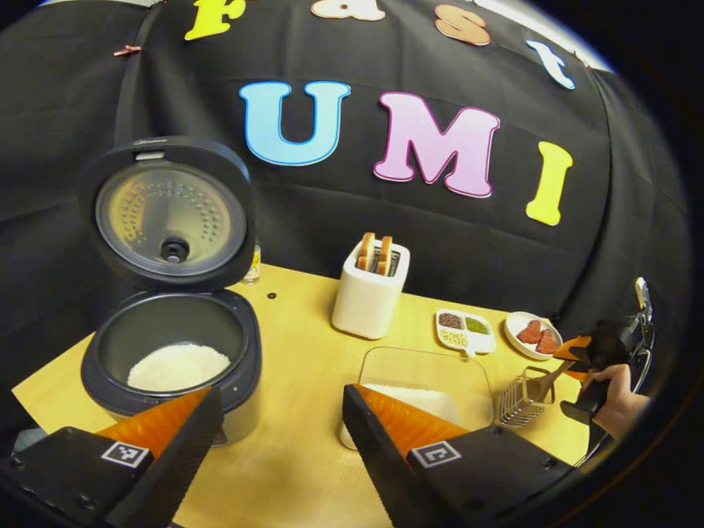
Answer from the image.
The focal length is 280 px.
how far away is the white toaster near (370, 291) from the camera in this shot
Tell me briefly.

Estimated at 0.501m.

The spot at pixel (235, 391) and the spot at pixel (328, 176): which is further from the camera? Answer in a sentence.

It's the spot at pixel (328, 176).

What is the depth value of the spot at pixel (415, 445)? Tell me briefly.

Maybe 0.081m.

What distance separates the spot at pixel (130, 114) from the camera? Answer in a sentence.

The camera is 0.593m from the spot at pixel (130, 114).

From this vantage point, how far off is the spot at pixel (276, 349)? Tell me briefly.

About 0.481m.

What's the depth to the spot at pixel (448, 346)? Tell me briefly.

Somewhere near 0.549m.

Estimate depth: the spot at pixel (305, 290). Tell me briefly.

0.705m or so.

